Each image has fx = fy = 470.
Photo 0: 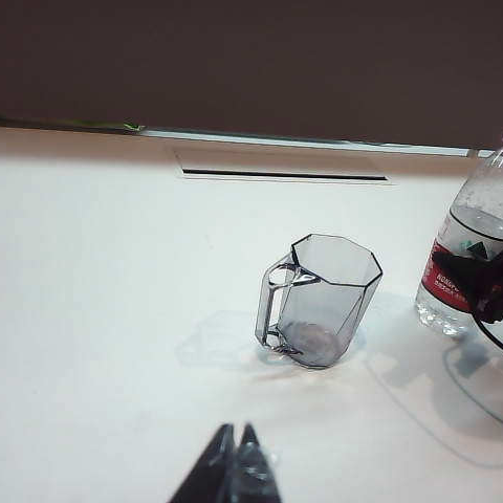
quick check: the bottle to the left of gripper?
no
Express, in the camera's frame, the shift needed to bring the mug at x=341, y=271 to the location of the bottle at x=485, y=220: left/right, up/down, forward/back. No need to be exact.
right by 6 inches, up by 2 inches, forward by 1 inch
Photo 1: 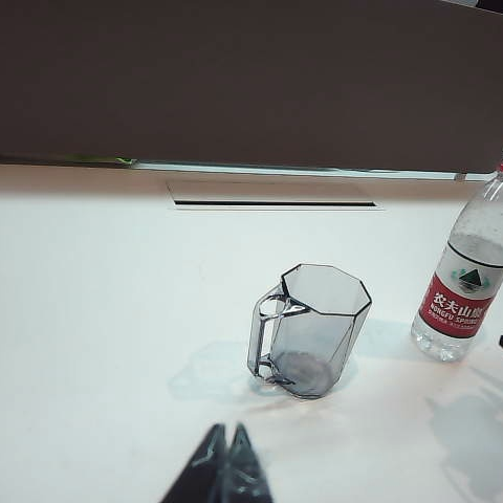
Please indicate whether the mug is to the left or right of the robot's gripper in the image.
right
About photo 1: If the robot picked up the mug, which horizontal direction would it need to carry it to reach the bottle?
right
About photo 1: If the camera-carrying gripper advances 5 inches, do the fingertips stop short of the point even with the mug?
yes
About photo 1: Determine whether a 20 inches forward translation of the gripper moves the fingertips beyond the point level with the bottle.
yes
